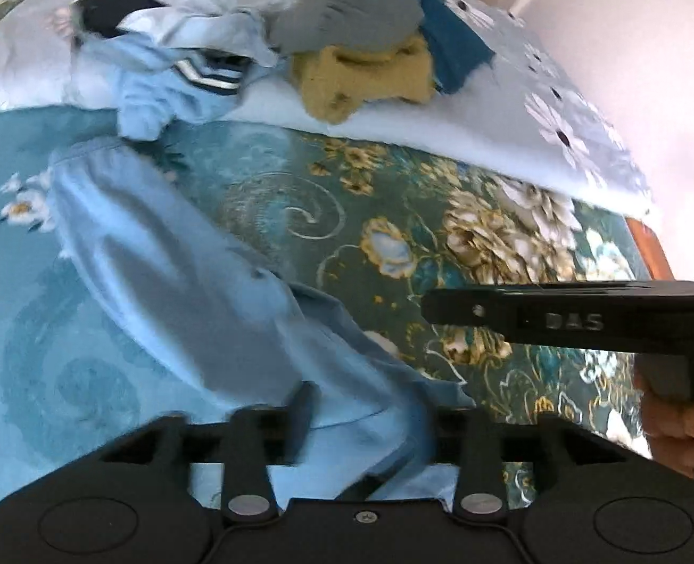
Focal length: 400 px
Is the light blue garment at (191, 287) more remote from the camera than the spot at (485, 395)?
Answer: Nope
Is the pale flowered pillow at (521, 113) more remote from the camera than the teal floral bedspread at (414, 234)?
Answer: Yep
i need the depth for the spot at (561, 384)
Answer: 47.8 cm.
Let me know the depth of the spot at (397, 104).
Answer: Looks like 55.0 cm.
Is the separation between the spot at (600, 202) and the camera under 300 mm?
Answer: Nope
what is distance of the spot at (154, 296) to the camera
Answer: 35.0 cm, roughly.
